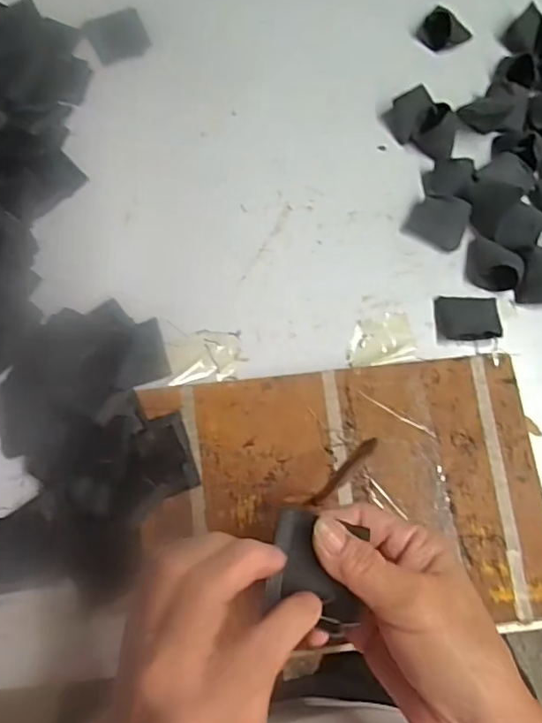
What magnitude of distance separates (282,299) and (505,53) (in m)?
0.315

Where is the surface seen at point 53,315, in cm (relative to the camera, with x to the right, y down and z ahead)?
(-16.0, -3.3, 40.3)

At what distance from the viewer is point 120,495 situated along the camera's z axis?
36.1 centimetres

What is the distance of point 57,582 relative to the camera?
1.178ft

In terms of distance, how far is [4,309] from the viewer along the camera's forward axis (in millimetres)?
395

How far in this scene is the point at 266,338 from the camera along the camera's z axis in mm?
411

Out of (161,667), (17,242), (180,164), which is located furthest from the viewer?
(180,164)

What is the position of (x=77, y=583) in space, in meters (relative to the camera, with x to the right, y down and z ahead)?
(-0.127, 0.145, 0.356)

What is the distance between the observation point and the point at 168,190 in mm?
448

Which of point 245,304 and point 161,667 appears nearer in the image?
point 161,667

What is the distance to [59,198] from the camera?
429mm

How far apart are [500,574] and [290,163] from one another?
0.350 metres

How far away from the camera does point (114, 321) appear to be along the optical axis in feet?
1.312

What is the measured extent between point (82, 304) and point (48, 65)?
21.9 centimetres

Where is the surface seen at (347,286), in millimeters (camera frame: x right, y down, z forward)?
(60, -58, 425)

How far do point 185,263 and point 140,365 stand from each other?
3.63 inches

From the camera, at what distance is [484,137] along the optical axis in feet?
1.530

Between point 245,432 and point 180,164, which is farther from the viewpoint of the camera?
point 180,164

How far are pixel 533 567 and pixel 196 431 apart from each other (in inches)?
9.55

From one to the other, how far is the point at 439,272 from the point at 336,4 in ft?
0.918

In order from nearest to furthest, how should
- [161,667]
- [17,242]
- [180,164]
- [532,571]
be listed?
[161,667], [532,571], [17,242], [180,164]

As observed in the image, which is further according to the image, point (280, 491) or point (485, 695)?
point (280, 491)

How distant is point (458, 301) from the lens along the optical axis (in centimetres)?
41.9
